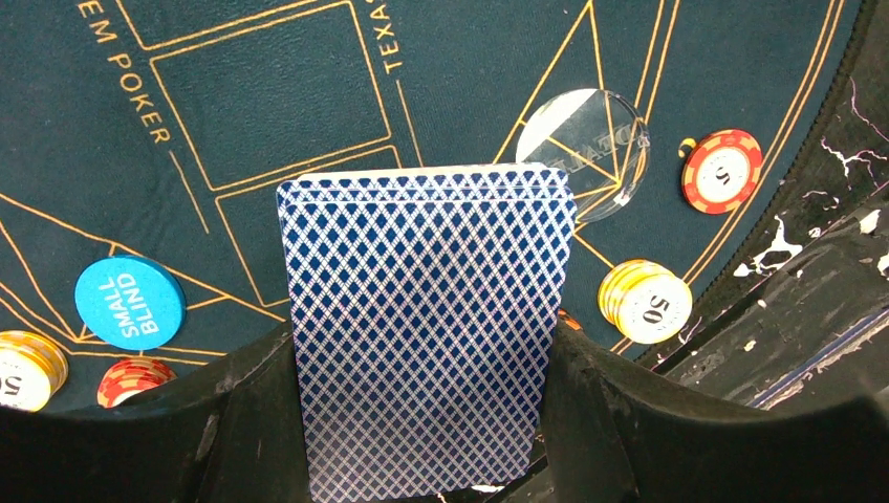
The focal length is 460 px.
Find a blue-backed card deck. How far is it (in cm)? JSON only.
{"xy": [427, 271], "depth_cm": 10.1}
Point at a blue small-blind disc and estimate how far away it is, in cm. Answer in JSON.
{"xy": [128, 292], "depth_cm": 21.8}
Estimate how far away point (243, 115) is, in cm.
20.1
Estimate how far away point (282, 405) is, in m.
0.099
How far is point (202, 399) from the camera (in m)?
0.073
